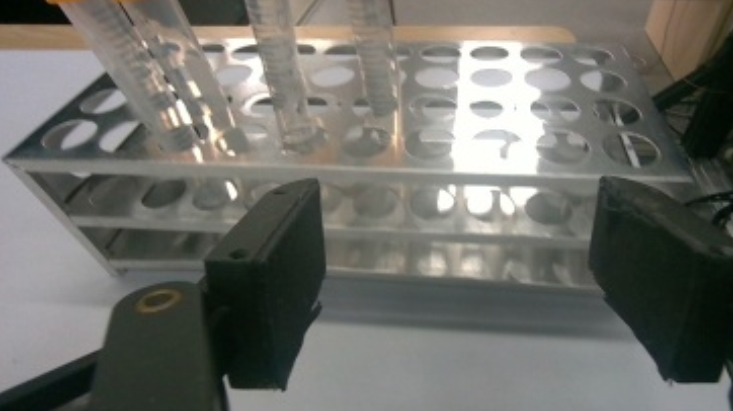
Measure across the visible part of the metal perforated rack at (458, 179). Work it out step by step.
Physical size ~ 10.9 cm
Opposite edges: (345, 272), (353, 47)
Size in the image = sqrt((353 - 345)**2 + (272 - 47)**2) = 225 px
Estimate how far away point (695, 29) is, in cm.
153.7
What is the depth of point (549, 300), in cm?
19.6
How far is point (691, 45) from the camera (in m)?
1.561
